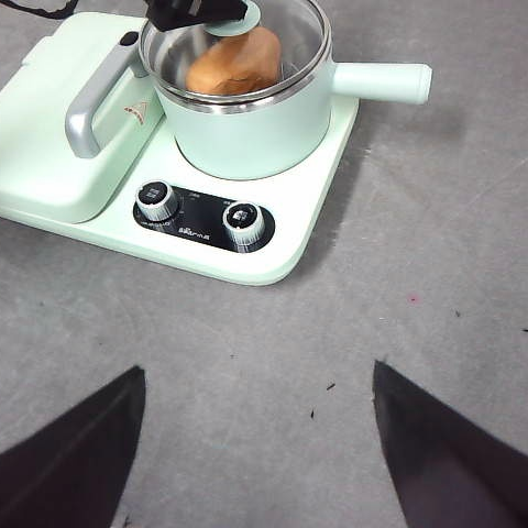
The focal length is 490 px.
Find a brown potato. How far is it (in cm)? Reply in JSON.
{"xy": [238, 65], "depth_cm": 41.3}
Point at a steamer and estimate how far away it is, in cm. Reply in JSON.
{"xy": [248, 125], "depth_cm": 39.4}
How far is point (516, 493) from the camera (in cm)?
7.0
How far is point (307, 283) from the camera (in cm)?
45.2
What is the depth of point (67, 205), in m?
0.43
